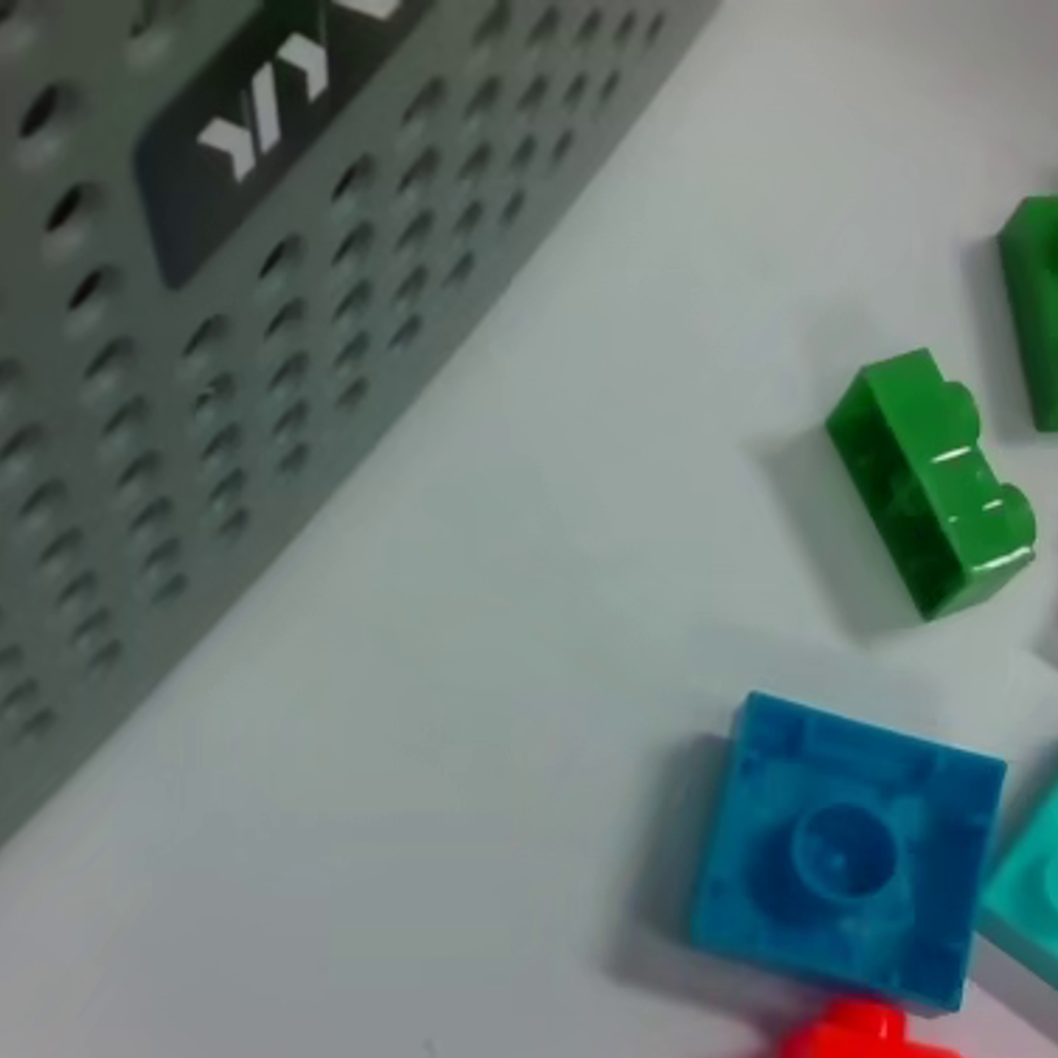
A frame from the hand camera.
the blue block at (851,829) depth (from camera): 20.3 centimeters
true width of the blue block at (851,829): 3.1 centimeters
